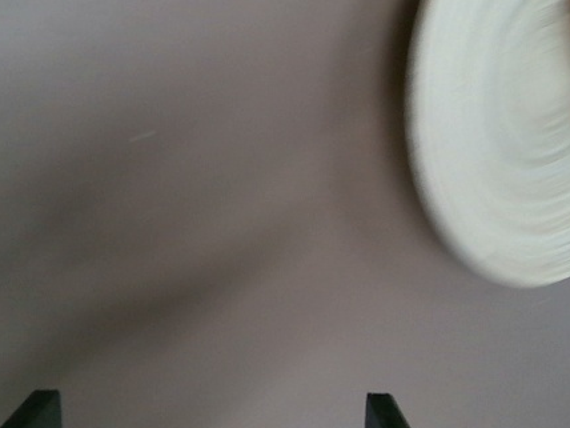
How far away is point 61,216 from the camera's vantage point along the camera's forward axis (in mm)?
258

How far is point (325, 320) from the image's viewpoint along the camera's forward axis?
1.190ft

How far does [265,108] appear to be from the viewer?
0.984 feet

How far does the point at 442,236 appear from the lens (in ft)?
1.27

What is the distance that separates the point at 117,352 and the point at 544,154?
0.34 m

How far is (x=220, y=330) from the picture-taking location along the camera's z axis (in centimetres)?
32.5

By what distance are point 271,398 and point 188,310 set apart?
97mm

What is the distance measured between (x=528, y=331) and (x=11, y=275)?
416 mm

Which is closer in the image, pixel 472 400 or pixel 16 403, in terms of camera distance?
pixel 16 403

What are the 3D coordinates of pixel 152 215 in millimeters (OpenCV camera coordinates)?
(-74, 1, 283)

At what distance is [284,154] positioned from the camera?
1.029 ft

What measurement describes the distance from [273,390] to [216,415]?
43 mm

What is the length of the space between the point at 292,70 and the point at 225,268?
0.12 metres

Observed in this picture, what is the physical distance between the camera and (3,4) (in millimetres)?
224

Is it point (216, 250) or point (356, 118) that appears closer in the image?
point (216, 250)

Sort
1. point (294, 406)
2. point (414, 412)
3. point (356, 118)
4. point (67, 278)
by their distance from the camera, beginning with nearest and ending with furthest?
point (67, 278)
point (356, 118)
point (294, 406)
point (414, 412)

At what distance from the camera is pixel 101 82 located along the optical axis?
0.25 meters

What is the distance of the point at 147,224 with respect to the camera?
28.3 cm

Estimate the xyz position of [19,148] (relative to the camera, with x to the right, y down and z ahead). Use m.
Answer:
(-0.130, -0.032, 0.242)

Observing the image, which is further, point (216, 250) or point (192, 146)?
point (216, 250)

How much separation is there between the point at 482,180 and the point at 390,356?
147 millimetres

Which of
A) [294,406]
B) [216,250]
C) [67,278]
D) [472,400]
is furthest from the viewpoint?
[472,400]

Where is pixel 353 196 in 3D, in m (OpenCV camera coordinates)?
(0.045, -0.011, 0.345)
